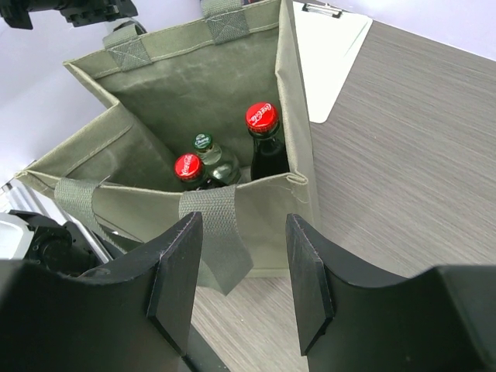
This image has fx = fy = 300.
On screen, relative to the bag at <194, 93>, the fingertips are lower.
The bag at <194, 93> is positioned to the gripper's left.
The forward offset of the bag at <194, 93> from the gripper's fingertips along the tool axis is 25 centimeters.
